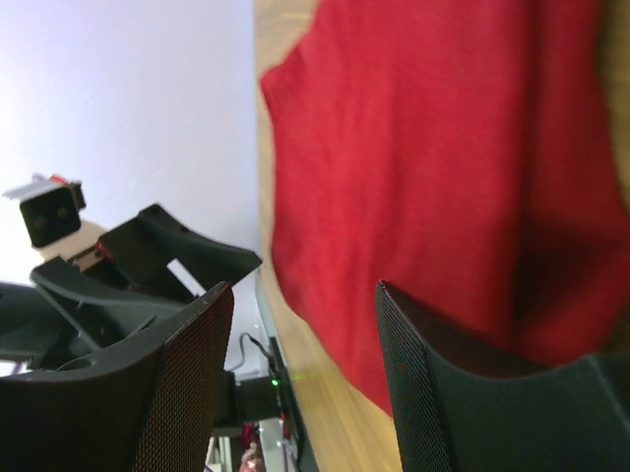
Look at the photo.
how much to nudge the hand left or right for the red cloth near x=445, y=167 44 mm to the right
Robot, how far forward along the tool axis is the red cloth from your fingertips? roughly 8 mm
